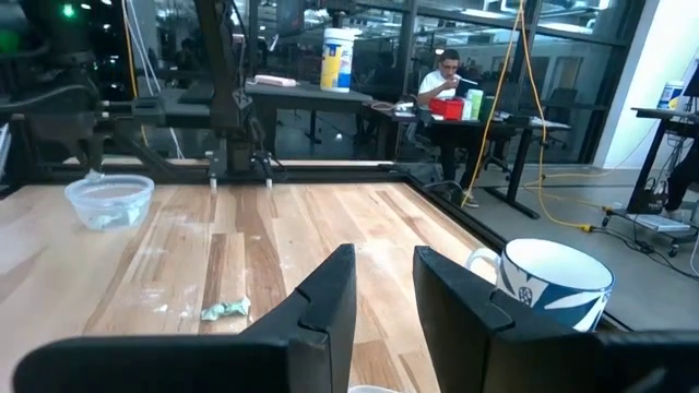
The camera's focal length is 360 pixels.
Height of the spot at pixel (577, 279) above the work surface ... 10.5 cm
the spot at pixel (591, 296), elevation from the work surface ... 10.0 cm
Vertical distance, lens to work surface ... 24.7 cm
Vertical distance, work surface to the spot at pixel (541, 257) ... 10.7 cm
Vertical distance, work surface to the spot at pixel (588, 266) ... 10.7 cm
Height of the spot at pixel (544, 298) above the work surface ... 9.2 cm
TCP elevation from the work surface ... 19.2 cm
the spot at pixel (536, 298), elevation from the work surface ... 9.0 cm
